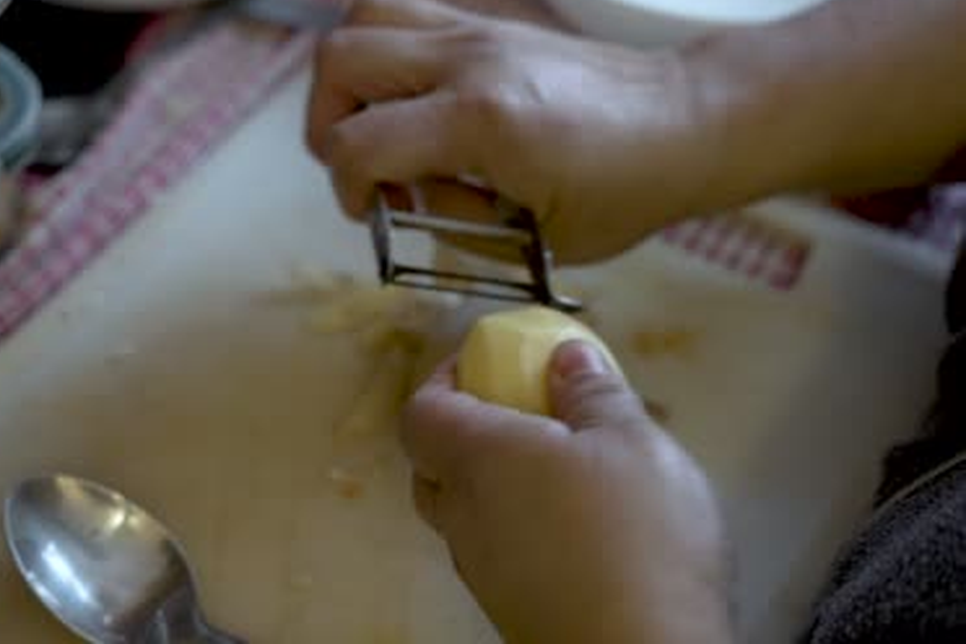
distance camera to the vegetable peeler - 63.0 cm
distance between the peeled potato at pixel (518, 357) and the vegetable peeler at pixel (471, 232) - 4.7 cm
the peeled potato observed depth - 60.1 cm
